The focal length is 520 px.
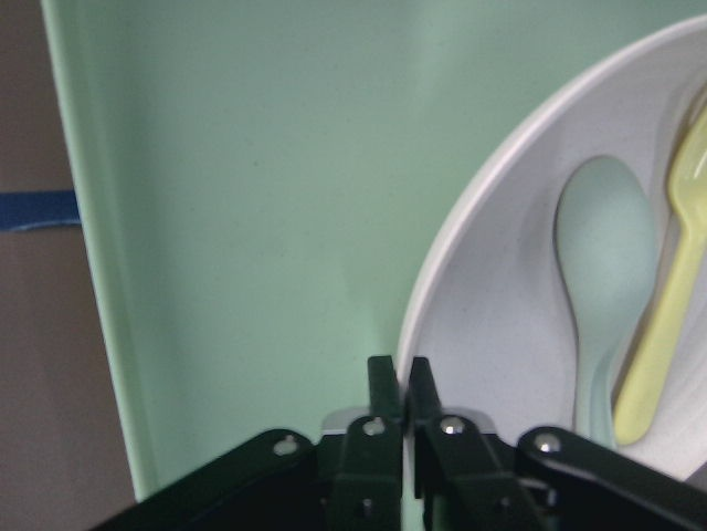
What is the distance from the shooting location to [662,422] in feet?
0.71

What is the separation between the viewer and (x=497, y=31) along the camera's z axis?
0.19 metres

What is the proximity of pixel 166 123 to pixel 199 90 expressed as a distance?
0.044 feet

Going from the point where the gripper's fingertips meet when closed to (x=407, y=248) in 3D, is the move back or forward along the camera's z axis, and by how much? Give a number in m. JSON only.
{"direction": "forward", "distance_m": 0.032}

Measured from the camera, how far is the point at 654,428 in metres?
0.22

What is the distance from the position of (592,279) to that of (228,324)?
0.12 m

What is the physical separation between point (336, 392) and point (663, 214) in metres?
0.13

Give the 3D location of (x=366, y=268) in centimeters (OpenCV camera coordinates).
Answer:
(0.1, 0.2, 18.5)

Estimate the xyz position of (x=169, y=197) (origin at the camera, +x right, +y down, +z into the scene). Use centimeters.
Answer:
(-5.6, -1.9, 14.9)

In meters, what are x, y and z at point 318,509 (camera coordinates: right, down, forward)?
(-0.007, 0.038, 0.080)

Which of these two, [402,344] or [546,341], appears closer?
[402,344]

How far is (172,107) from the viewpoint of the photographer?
5.69 inches

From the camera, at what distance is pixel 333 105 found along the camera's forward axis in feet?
0.55

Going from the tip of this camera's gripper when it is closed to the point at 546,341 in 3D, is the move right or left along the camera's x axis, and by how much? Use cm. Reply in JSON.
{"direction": "right", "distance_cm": 5.4}

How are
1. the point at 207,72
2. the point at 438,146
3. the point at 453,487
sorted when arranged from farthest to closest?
the point at 438,146 > the point at 207,72 > the point at 453,487

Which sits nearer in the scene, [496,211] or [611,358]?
[496,211]

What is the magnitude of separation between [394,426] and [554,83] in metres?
0.16

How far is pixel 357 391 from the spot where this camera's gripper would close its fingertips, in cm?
3.9

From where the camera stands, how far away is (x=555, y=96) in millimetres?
153

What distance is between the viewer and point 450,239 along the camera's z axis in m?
0.15

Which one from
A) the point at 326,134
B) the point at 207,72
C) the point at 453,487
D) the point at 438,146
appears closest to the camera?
the point at 453,487

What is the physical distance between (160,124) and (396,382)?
96 mm

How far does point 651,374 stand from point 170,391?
17.5 cm

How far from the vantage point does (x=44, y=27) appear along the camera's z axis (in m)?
0.13

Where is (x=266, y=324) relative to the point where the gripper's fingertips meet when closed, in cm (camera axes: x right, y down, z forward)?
(-4.3, -1.8, 1.3)

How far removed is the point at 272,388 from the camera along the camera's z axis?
17.8 centimetres

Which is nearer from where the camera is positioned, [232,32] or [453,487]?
[453,487]
